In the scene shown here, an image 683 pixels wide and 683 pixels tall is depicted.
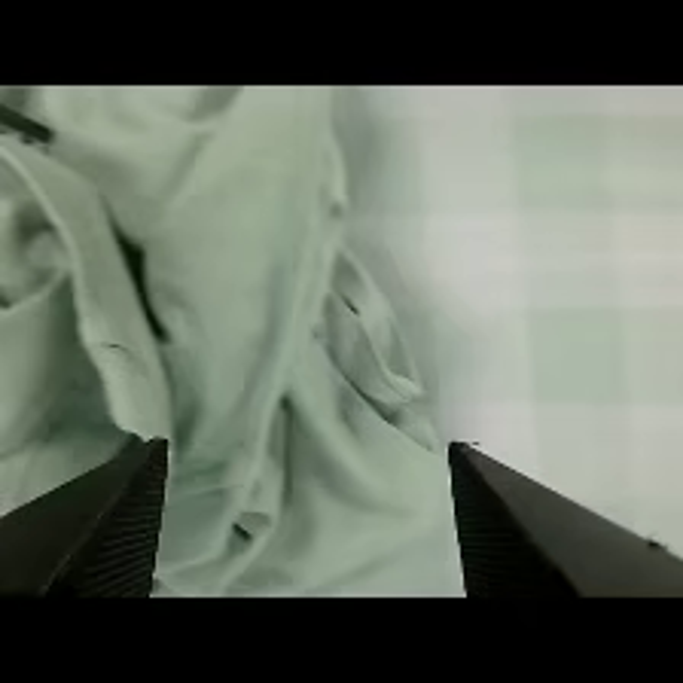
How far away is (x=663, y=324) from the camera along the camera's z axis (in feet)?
0.97

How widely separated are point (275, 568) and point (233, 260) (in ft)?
0.39

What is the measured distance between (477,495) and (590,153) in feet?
0.78

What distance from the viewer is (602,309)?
0.30 meters

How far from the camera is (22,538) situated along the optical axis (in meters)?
0.08

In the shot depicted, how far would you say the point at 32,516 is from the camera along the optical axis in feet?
0.29

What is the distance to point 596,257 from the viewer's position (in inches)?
11.78

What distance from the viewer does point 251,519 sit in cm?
27.4

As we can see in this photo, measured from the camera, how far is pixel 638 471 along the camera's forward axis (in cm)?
29.3

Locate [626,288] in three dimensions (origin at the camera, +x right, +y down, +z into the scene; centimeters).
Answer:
(12.5, -2.7, 29.8)

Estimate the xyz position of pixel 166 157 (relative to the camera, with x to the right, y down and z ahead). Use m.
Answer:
(-0.058, -0.075, 0.278)

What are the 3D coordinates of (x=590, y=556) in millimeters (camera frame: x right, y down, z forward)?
(30, 22, 80)

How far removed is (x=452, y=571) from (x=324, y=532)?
54 mm

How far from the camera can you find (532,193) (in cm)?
30.1

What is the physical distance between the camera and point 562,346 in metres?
0.30

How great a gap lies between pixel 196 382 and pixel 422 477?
3.76 inches

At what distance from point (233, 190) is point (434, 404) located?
0.12 meters

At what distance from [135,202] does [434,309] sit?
125 mm
